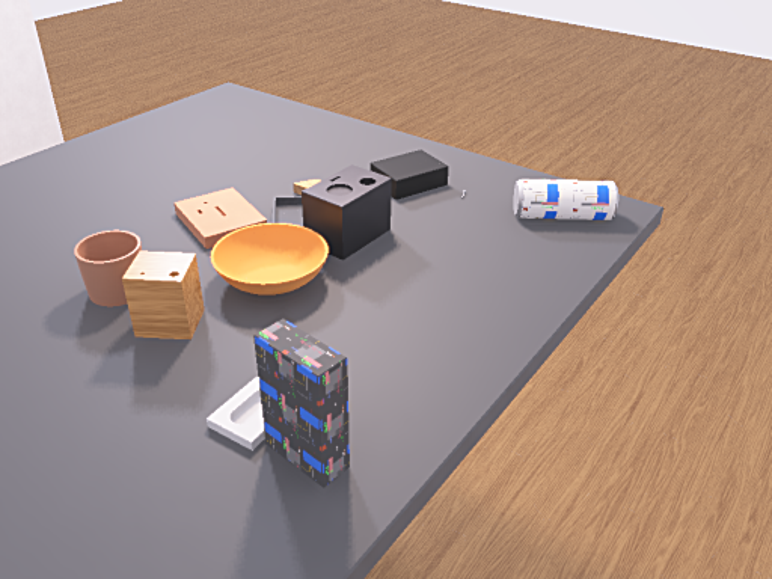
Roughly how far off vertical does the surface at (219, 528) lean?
90 deg

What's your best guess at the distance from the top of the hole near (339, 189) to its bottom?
0.005 m

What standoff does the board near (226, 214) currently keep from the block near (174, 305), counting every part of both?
0.131 m

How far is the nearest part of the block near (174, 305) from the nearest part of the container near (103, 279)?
0.023 m

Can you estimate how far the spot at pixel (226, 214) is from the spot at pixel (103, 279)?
0.216 m

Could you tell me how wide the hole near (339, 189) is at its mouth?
0.033 m

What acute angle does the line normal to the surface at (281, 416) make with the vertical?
90 deg

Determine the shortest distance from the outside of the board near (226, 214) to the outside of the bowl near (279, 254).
0.042 m

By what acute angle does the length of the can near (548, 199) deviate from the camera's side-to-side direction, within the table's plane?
2 deg

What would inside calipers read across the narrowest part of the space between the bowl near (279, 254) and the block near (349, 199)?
0.016 m

